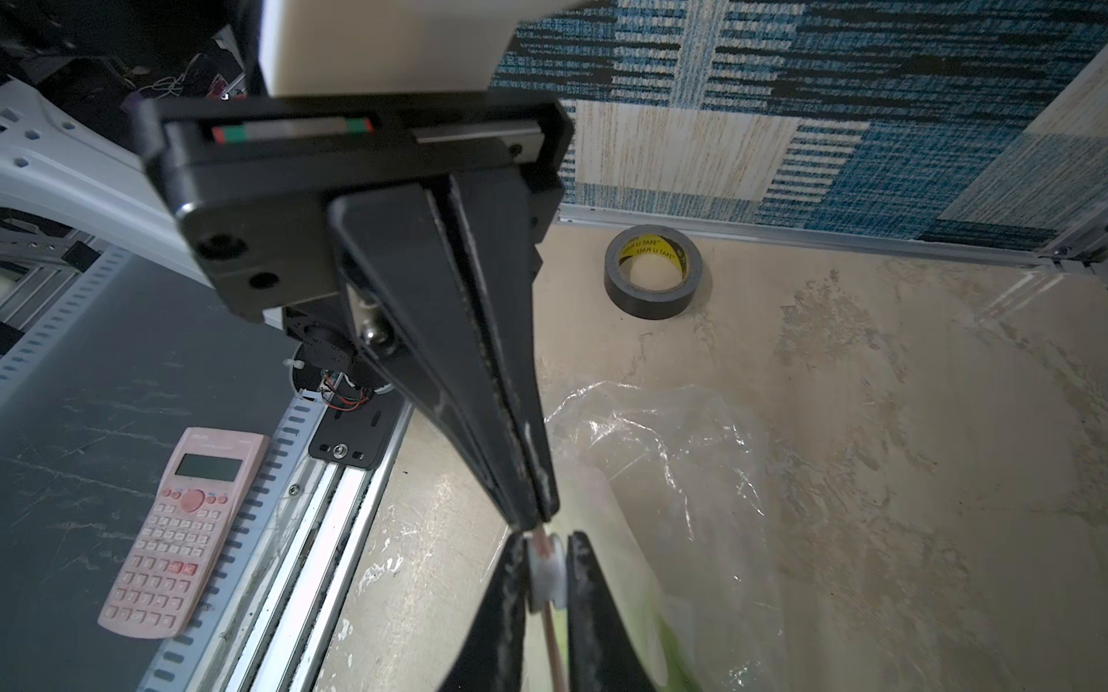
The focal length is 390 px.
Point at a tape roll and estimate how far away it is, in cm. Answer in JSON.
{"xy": [663, 241], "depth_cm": 45.6}
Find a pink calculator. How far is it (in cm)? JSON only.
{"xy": [217, 457], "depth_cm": 36.6}
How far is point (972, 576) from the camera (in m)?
0.302
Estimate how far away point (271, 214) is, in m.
0.080
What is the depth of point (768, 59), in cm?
39.5
